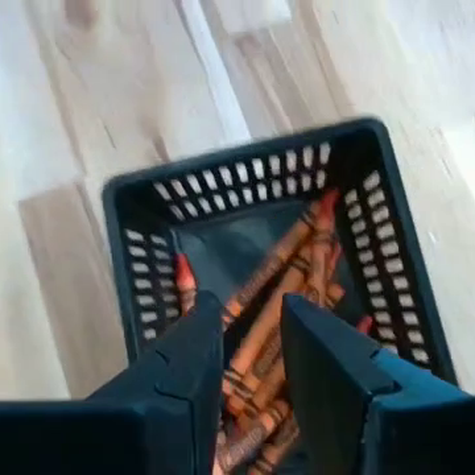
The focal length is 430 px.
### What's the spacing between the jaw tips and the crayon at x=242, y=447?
approximately 11.3 centimetres

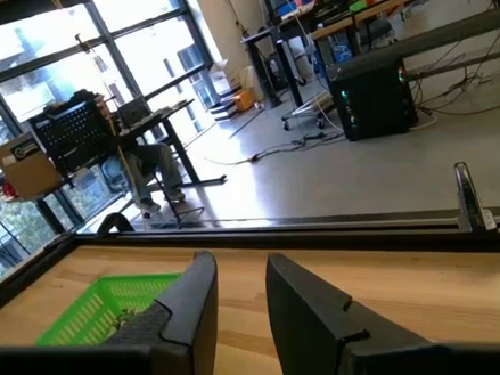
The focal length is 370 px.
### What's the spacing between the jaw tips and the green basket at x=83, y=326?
approximately 36.8 centimetres

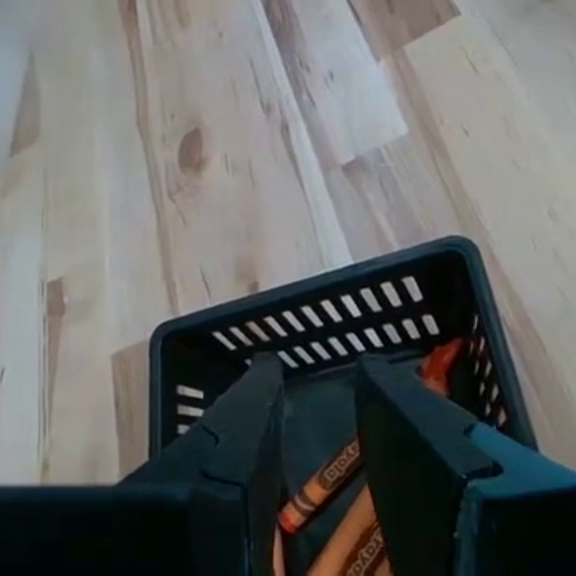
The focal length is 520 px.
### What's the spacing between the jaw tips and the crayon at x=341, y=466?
approximately 8.5 centimetres

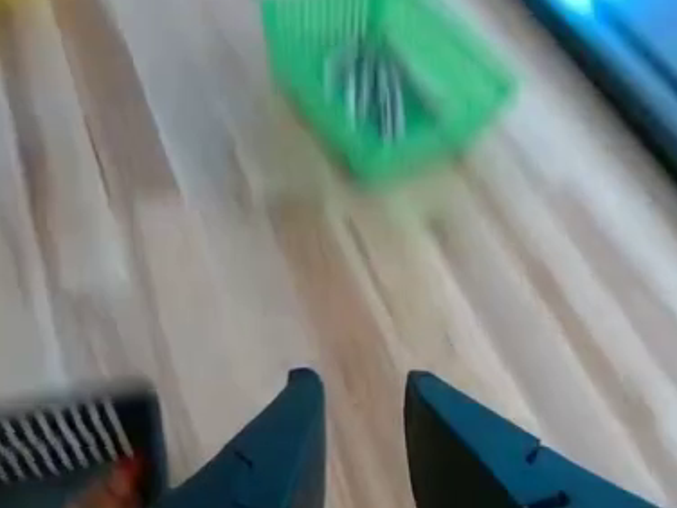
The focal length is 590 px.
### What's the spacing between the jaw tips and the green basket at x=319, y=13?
approximately 37.4 centimetres

